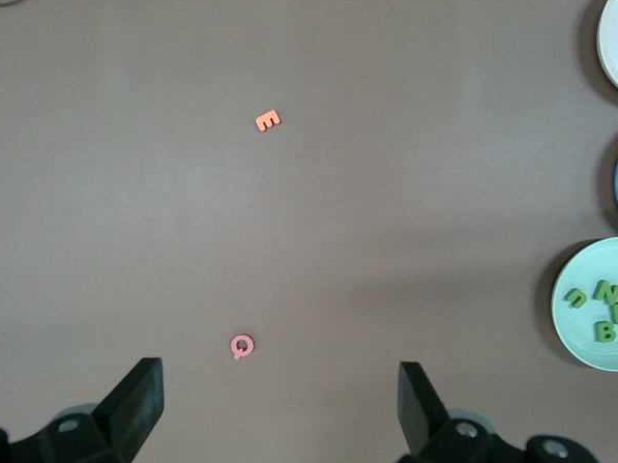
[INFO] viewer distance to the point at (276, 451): 61.5cm
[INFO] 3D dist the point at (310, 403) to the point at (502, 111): 52.3cm
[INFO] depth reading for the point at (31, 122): 58.1cm
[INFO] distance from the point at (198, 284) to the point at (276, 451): 28.4cm
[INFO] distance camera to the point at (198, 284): 59.8cm
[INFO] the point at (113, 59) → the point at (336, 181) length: 37.2cm
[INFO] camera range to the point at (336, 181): 59.1cm
